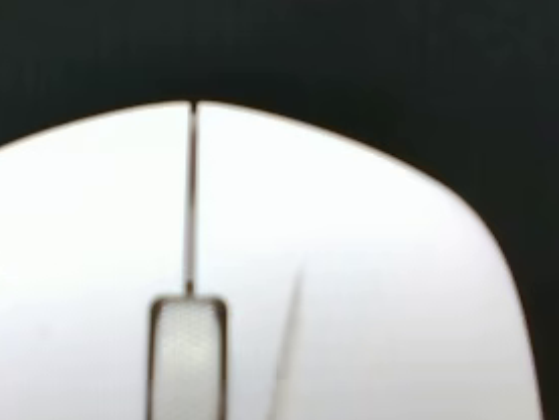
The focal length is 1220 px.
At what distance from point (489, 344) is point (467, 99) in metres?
0.03

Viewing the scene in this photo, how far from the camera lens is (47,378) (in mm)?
91

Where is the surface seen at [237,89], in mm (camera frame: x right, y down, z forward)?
(-4, -11, 108)

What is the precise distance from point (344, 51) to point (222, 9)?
1.1cm

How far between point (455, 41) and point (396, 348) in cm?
3.0

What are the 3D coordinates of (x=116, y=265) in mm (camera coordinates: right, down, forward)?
(-12, 4, 93)

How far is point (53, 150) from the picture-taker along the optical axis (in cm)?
9.4

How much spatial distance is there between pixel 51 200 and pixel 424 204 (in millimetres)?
29

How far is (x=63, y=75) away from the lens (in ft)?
0.34

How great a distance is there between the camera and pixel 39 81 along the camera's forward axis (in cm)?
10.5

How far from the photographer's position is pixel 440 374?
0.312 feet

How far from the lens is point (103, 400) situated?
0.09 meters

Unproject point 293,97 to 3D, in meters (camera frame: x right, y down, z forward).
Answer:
(0.001, -0.010, 0.109)

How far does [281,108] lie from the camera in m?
0.11

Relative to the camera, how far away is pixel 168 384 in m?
0.09

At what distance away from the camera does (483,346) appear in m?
0.10

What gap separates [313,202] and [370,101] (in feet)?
0.06
